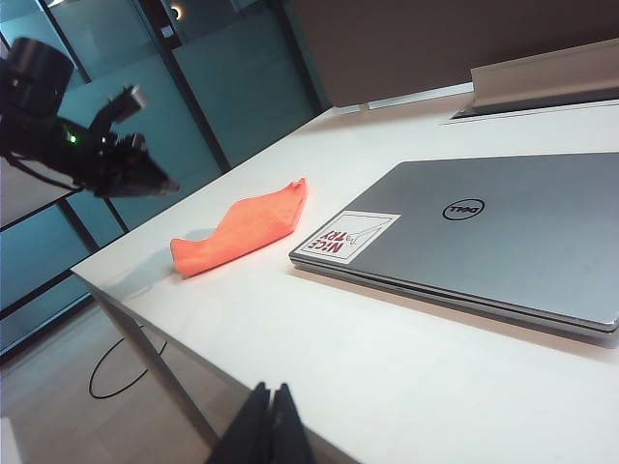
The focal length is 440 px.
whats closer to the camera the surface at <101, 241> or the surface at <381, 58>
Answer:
surface at <381, 58>
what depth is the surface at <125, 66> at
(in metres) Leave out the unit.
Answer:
2.819
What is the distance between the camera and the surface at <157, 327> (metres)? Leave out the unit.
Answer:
0.519
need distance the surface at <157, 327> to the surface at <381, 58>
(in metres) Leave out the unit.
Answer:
0.734
